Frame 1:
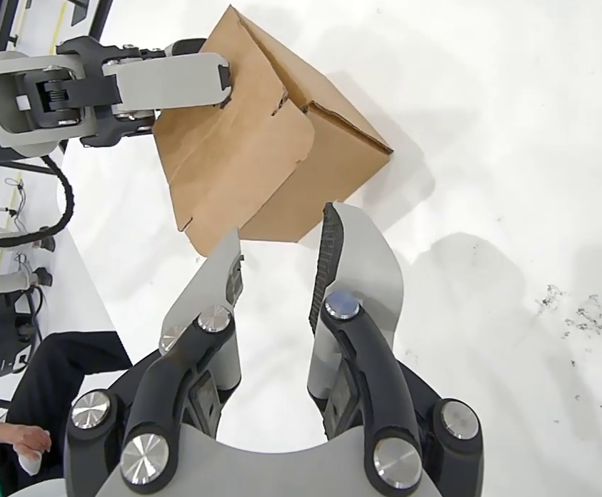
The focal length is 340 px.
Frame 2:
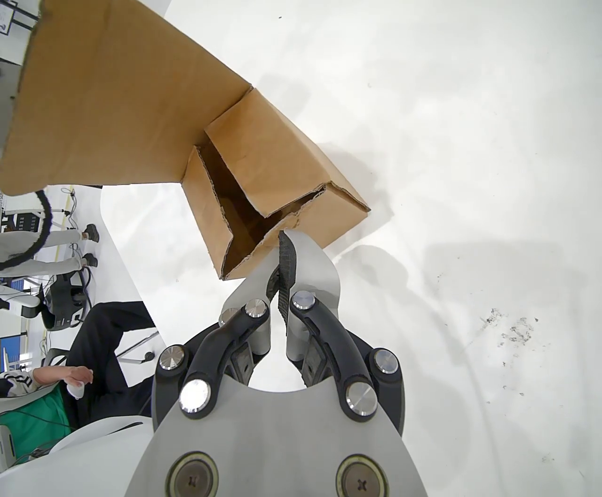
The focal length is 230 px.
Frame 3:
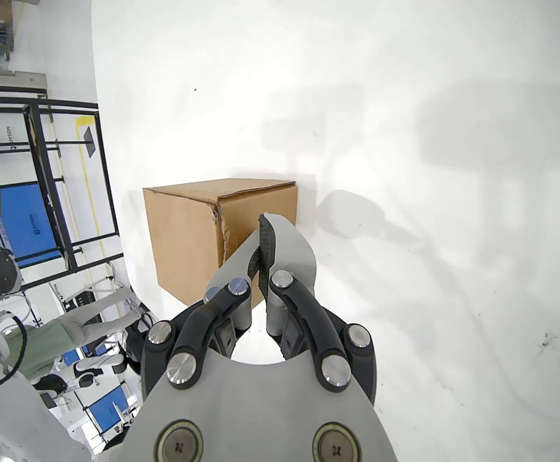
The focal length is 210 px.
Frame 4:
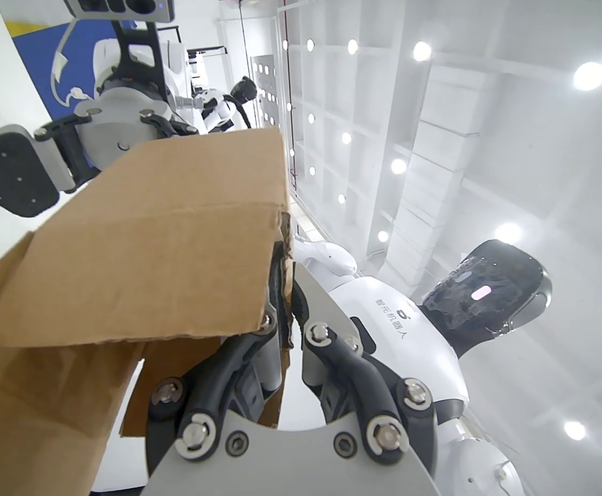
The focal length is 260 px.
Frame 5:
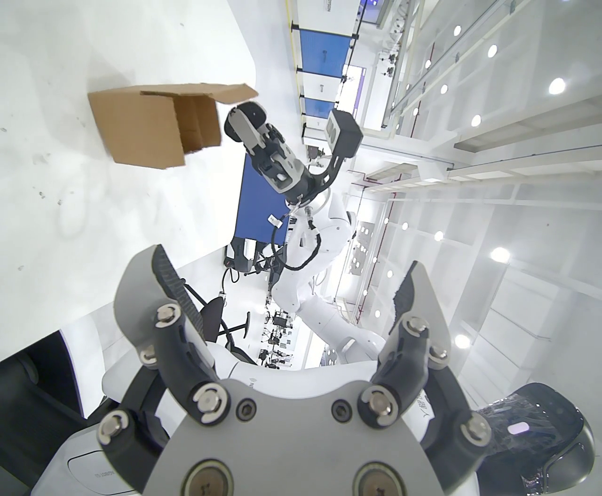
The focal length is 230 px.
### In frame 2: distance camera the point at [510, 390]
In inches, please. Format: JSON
{"estimate_in": 4.5}

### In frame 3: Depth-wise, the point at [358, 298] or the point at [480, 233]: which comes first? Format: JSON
{"estimate": "point at [480, 233]"}

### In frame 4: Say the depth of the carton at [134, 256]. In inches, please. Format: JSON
{"estimate_in": 2.5}

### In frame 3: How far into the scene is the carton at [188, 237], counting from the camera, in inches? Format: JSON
{"estimate_in": 4.6}

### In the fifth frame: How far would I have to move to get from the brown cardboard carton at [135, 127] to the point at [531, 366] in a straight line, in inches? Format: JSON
{"estimate_in": 196.6}

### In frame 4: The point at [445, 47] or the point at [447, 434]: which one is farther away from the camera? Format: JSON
{"estimate": "point at [445, 47]"}

